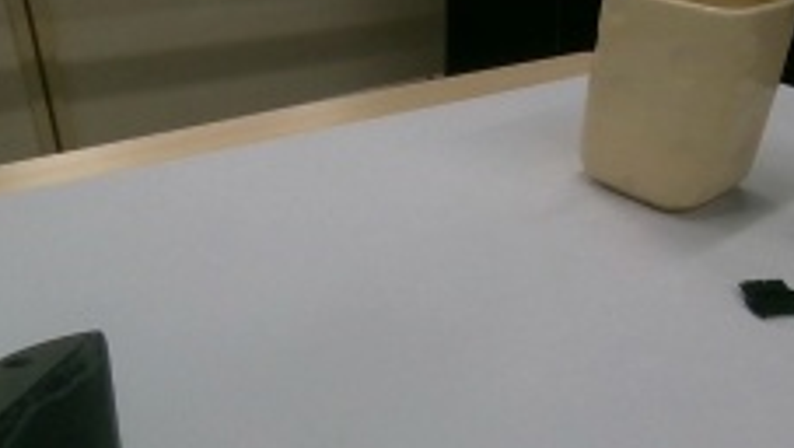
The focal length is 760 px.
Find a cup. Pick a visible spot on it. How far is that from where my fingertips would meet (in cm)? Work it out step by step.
Where the fingertips would meet: at (467, 359), depth ~ 11.4 cm
Cup: at (694, 29), depth ~ 36.9 cm
Ahead = object depth - fingertip depth = 36.9 - 11.4 = 25.5 cm
Right of the fingertips ~ 13.3 cm
Down from the fingertips ~ -14.4 cm
Distance = sqrt(ahead**2 + right**2 + down**2) = sqrt(25.5**2 + 13.3**2 + (-14.4)**2) = 32.2 cm
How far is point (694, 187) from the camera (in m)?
0.41
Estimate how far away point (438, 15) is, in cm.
186.7
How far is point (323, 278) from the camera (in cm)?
35.4
